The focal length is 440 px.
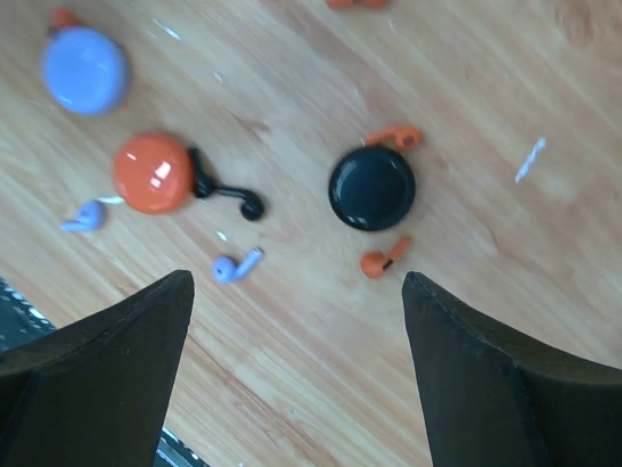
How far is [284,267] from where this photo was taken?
0.28 meters

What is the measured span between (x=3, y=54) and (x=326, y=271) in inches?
9.80

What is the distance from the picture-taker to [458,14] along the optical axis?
0.773ft

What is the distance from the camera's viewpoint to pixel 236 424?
308 millimetres

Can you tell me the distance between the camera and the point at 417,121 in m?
0.25

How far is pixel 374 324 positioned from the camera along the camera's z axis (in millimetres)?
278

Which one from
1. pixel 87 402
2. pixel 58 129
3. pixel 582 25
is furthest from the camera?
pixel 58 129

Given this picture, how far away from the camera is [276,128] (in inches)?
10.37

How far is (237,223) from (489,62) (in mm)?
173

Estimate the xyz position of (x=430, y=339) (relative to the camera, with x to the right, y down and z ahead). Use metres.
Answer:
(0.032, 0.028, 0.118)

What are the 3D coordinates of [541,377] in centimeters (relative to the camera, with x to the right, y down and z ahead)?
(3.4, 2.1, 6.4)

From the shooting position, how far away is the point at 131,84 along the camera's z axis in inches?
10.70

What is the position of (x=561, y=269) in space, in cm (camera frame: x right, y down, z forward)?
(14.5, 2.1, 25.4)

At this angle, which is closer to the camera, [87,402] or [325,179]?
[87,402]

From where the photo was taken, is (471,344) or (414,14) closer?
(471,344)

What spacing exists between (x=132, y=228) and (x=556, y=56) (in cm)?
27.1

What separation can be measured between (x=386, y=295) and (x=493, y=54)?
15.0cm

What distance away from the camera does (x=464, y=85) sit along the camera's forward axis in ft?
0.80

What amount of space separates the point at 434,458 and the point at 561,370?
5.9 centimetres

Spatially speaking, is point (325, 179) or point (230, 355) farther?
point (230, 355)

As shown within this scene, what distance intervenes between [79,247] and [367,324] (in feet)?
0.65

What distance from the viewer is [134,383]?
0.342ft

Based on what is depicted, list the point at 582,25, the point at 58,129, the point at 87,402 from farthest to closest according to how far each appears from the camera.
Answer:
the point at 58,129 → the point at 582,25 → the point at 87,402
